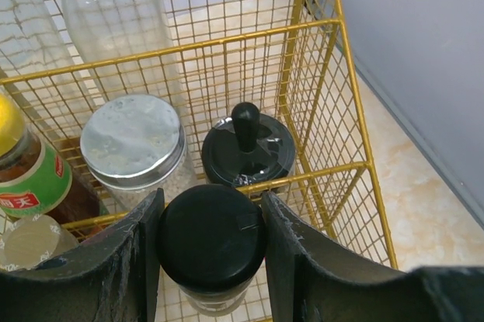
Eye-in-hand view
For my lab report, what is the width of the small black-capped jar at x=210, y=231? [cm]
4 centimeters
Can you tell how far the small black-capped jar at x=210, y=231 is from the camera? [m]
0.12 meters
